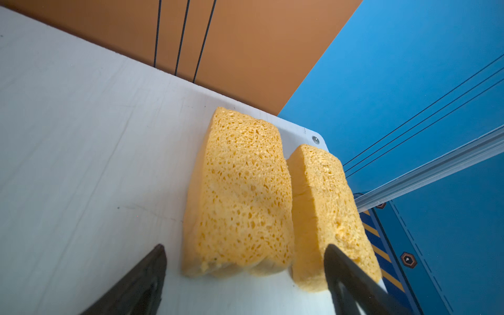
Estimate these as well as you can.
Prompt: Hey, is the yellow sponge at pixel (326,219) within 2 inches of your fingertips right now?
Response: no

